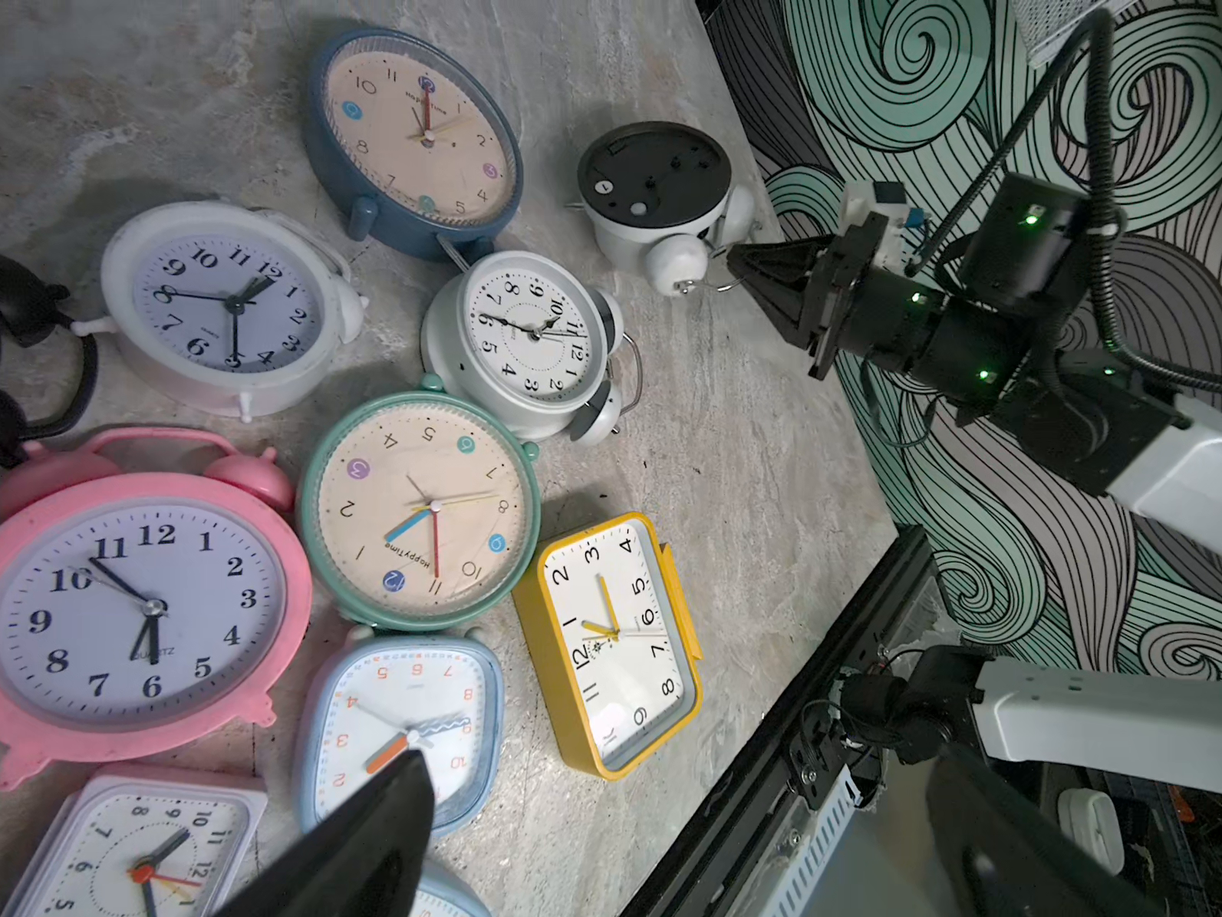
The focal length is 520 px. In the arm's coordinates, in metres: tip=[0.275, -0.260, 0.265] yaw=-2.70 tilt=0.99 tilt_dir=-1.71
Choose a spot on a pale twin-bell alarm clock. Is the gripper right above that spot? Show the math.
Pale twin-bell alarm clock: pixel (233, 298)
Going straight down, the gripper lands at: (393, 688)
Offset right in the picture ~ -0.098 m
Offset up in the picture ~ 0.169 m
Picture right, in the arm's axes = (cos(yaw), sin(yaw)) = (cos(-2.70), sin(-2.70)) = (-0.904, -0.427)
Picture up, in the arm's axes = (-sin(yaw), cos(yaw)) = (0.427, -0.904)
Move = offset right * picture right + offset up * picture up = -0.098 * (-0.904, -0.427) + 0.169 * (0.427, -0.904) = (0.161, -0.111) m
New position = tip + move = (0.275, -0.260) + (0.161, -0.111) = (0.436, -0.371) m
Distance to move = sqrt(0.161**2 + (-0.111)**2) = 0.196 m
Lined up (within 0.02 m)? 0.196 >= 0.02, so no
